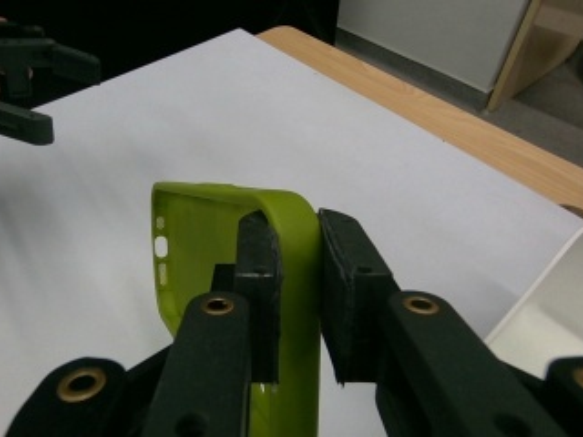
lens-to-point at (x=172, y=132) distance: 19 inches.
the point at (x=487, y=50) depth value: 57 inches.
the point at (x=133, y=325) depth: 12 inches.
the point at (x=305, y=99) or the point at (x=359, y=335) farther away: The point at (x=305, y=99).
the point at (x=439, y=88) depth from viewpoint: 66 inches.
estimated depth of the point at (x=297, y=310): 4 inches.
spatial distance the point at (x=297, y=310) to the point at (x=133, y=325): 10 inches.
